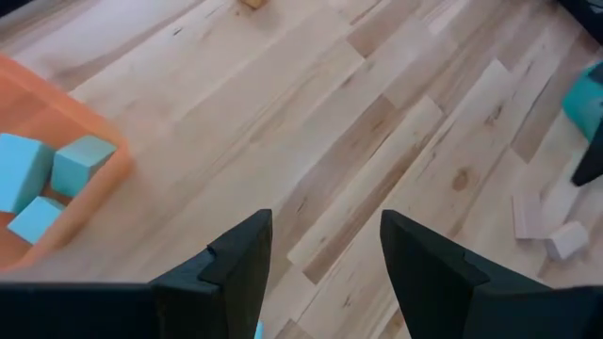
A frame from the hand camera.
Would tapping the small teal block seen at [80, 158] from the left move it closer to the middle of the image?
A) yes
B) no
A
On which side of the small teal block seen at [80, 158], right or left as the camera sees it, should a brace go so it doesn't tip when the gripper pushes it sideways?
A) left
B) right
A
